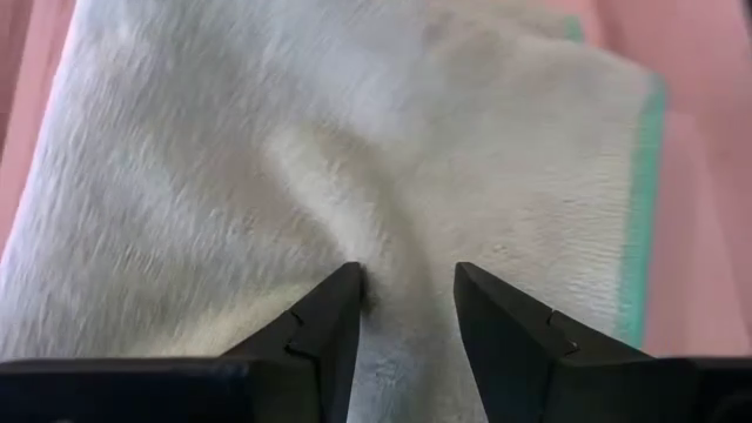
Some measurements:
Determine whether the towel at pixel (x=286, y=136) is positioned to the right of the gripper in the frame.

no

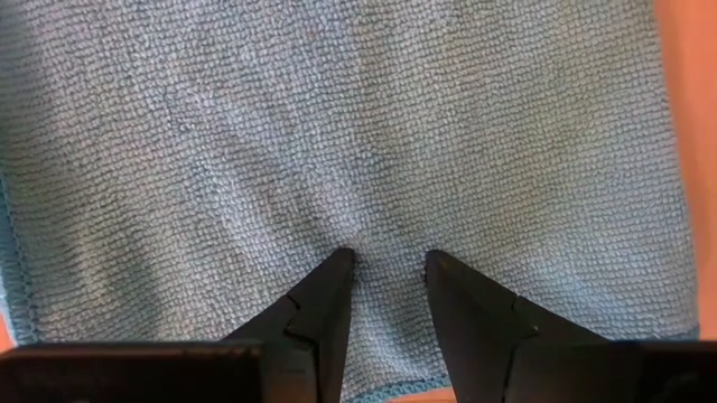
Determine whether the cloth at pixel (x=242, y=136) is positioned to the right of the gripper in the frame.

no

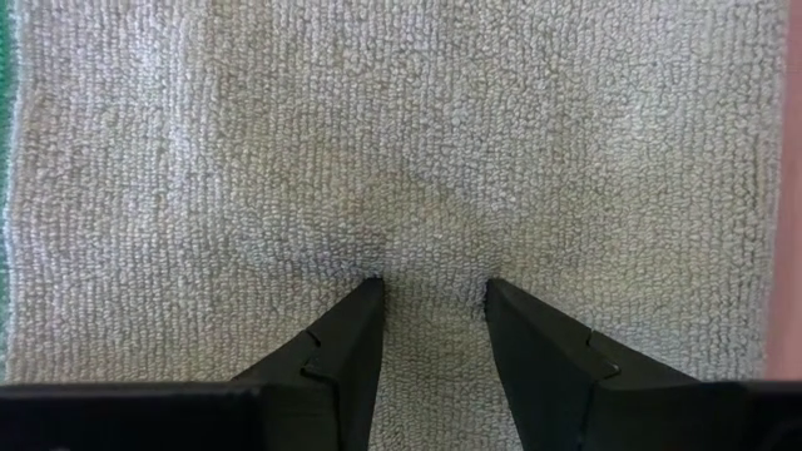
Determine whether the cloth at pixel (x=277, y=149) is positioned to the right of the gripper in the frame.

no

